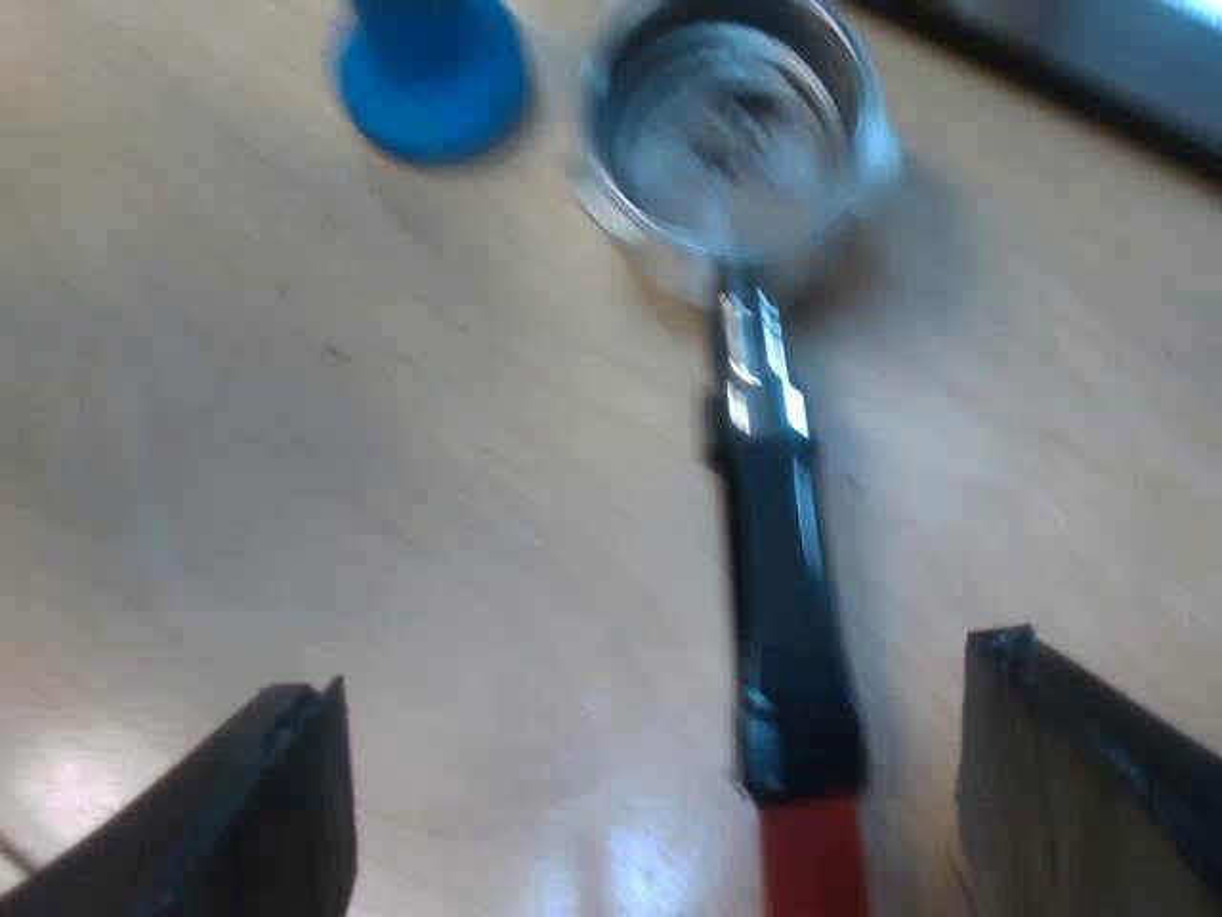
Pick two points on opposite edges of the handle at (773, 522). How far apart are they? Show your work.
Actual span ≈ 10.5 cm
Opposite edges: (742, 273), (807, 796)
Apparent span = sqrt((807 - 742)^2 + (796 - 273)^2) = 527 px
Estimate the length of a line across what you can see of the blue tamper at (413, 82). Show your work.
Actual span ≈ 4.7 cm
Opposite edges: (338, 82), (527, 82)
Apparent span = 527 - 338 = 189 px
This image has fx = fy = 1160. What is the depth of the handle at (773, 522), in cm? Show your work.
Distance = focal length * actual span / apparent span = 1160 * 10.5 / 527 = 23.1 cm
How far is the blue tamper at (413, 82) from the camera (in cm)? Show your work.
Distance = focal length * actual span / apparent span = 1160 * 4.7 / 189 = 28.8 cm
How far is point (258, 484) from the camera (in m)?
0.281
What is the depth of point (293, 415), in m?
0.286
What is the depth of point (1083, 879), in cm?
8.7
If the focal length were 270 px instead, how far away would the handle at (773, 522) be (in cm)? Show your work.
Distance = focal length * actual span / apparent span = 270 * 10.5 / 527 = 5.4 cm
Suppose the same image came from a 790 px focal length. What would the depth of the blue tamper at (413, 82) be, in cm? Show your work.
Distance = focal length * actual span / apparent span = 790 * 4.7 / 189 = 19.6 cm
